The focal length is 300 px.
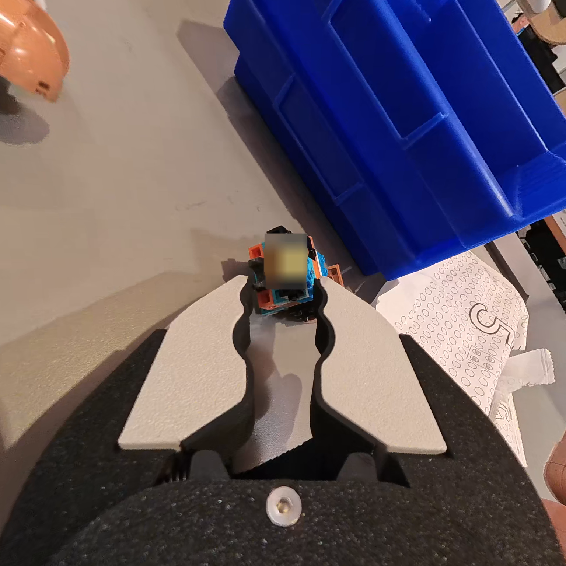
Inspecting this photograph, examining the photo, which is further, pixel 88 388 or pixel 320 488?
pixel 88 388

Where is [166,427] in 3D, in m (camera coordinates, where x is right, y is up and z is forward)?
(-0.025, -0.032, 0.064)

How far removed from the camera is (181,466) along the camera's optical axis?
0.062 meters

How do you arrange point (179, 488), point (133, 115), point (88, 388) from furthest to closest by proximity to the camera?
1. point (133, 115)
2. point (88, 388)
3. point (179, 488)

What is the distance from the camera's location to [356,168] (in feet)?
0.601

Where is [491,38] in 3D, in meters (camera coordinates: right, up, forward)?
(0.224, 0.259, 0.332)

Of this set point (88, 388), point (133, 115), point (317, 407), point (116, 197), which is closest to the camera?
point (317, 407)

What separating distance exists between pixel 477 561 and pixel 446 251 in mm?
155

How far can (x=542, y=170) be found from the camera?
234 millimetres

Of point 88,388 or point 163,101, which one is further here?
point 163,101

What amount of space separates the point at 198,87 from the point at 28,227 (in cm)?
14.7

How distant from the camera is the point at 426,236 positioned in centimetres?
17.7

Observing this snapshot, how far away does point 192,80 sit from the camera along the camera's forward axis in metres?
0.209

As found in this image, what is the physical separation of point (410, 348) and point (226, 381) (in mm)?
55

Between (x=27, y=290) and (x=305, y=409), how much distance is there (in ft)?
0.441

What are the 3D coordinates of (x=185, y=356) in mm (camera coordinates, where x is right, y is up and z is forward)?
(-27, -21, 83)

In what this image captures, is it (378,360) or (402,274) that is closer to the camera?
(378,360)

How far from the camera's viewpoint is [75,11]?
175 mm

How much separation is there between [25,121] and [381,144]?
6.71 inches

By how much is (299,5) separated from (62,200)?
158mm

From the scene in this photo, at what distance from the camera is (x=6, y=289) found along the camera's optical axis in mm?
108

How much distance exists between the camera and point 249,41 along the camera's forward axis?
0.644 feet

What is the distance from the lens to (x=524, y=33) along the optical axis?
98.17 inches
